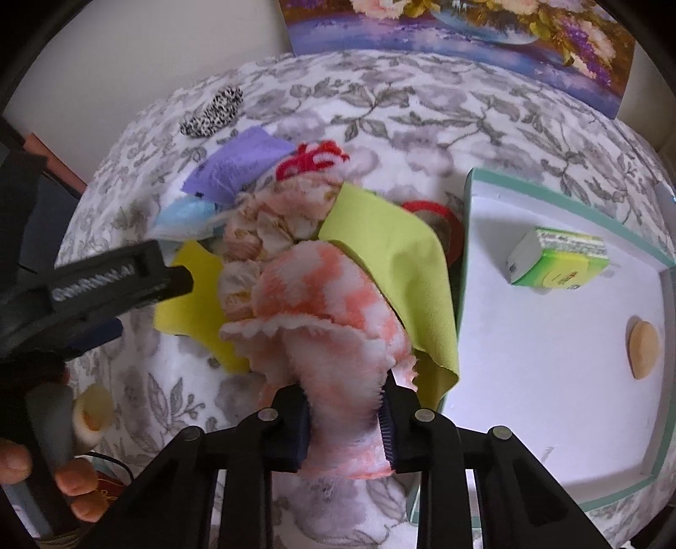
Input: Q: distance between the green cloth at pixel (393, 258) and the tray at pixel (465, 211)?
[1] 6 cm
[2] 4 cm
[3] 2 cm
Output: [1]
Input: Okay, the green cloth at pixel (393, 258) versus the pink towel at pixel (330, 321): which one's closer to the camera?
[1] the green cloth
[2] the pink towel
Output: [2]
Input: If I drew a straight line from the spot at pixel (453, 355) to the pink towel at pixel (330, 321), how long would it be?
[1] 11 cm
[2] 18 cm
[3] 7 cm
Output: [3]
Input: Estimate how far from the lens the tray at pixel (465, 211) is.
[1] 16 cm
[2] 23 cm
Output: [1]
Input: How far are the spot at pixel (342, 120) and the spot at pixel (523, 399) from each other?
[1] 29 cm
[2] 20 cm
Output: [1]
